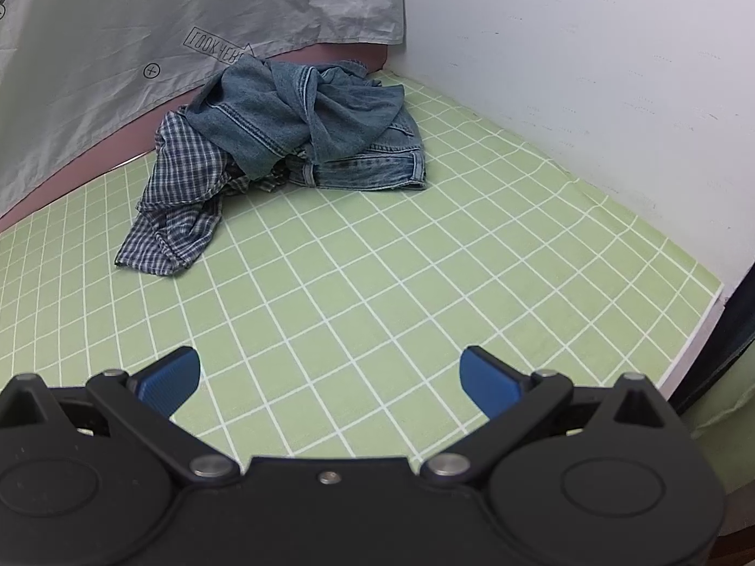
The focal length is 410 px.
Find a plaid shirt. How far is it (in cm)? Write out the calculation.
Location: (178, 218)
Opposite edges: (157, 274), (224, 150)
Size in pixels = sqrt((224 - 157)**2 + (274 - 150)**2) = 141 px
Actual size ~ 15.5 cm
Distance from the camera = focal length * actual size / size in pixels = 410 * 15.5 / 141 = 45.1 cm
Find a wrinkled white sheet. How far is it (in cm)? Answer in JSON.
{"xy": [57, 6], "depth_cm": 40.6}
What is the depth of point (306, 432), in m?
0.283
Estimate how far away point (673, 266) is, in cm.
32.4
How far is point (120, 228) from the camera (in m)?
0.487
